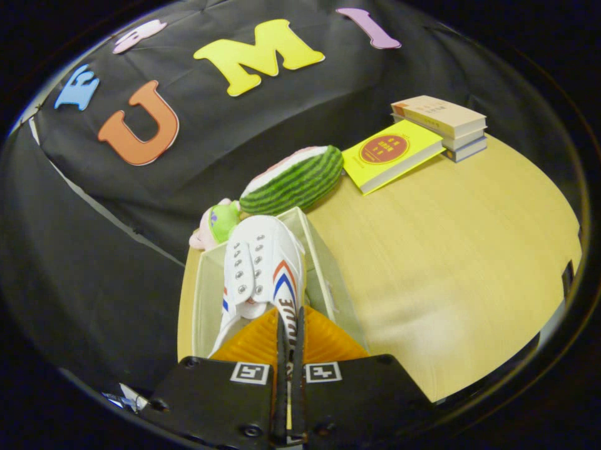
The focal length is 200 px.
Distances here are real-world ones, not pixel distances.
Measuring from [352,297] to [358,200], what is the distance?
0.25m

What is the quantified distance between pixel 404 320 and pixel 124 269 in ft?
3.23

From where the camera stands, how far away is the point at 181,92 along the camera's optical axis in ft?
1.40

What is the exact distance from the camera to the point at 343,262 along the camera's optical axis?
358 mm

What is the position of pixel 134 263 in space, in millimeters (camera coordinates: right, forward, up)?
(-742, 661, -198)

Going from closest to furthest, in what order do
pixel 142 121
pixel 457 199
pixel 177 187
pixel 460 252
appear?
pixel 460 252
pixel 457 199
pixel 142 121
pixel 177 187

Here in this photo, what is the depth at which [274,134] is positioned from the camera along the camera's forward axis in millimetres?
609

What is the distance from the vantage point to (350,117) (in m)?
0.60

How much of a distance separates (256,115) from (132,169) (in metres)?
0.54

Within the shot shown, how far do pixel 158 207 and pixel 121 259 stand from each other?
12.93 inches

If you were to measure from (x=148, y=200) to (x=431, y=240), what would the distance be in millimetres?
961

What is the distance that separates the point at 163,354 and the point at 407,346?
0.95m

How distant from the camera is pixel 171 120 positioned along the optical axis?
48.6 centimetres

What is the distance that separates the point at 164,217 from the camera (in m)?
0.76

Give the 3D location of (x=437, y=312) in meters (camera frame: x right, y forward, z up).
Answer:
(0.209, 0.222, -0.149)

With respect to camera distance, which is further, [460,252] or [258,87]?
[258,87]

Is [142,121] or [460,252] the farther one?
[142,121]

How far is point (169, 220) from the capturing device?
77.1cm

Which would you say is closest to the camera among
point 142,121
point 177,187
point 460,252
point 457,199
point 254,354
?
point 254,354

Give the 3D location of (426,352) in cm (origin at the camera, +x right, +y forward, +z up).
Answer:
(18.5, 18.3, -20.7)

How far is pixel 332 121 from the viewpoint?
0.61m

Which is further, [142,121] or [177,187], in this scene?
[177,187]

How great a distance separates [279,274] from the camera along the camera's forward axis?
143 millimetres
